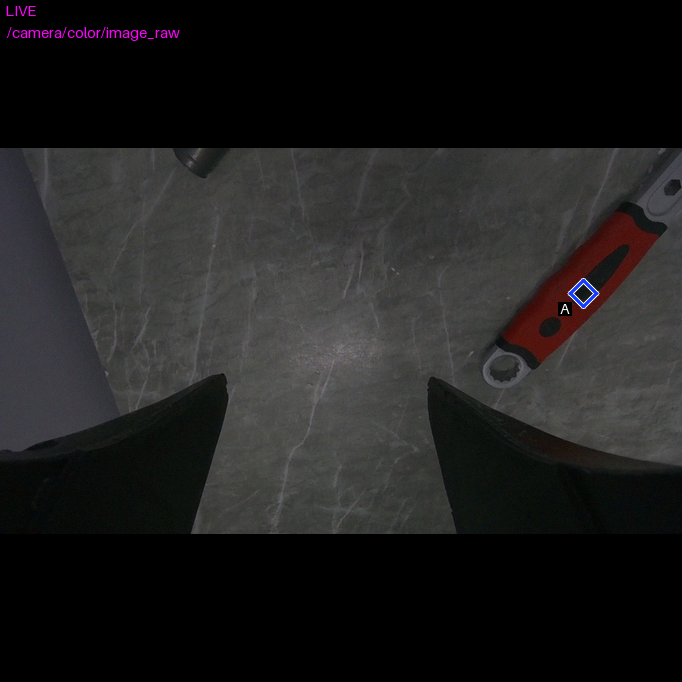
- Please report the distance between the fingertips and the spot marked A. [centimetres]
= 17.6
